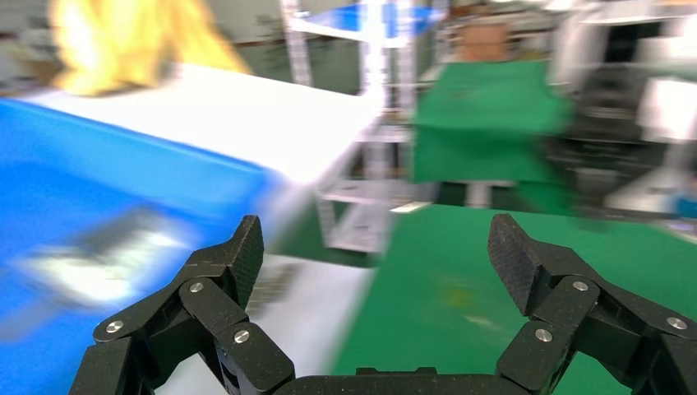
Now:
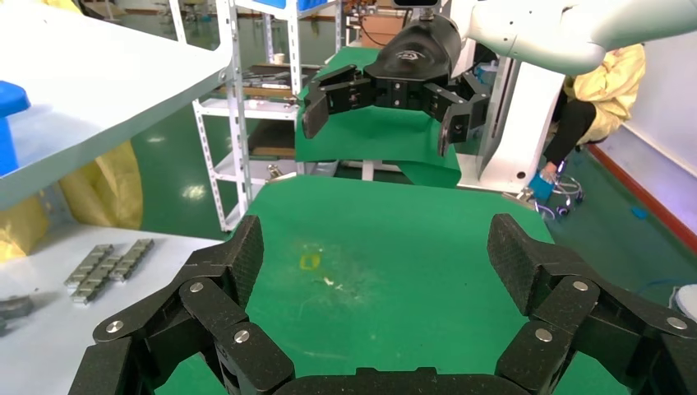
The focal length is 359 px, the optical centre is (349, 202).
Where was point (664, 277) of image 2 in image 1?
out of view
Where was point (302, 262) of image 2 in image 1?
[447, 299]
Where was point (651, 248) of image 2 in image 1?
out of view
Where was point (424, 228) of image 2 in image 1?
hidden
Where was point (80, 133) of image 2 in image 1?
[286, 192]
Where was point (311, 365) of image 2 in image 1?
out of view
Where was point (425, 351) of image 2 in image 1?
out of view
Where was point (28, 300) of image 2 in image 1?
hidden
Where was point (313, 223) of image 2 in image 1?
[451, 256]
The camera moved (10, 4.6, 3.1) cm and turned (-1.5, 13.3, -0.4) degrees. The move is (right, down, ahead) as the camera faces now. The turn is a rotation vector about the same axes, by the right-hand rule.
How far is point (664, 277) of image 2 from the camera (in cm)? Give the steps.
Same point in image 1: out of view, so can't triangulate
Depth by eye ≈ 184.2 cm
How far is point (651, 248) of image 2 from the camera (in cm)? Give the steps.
Same point in image 1: out of view, so can't triangulate
Depth by eye ≈ 202.8 cm
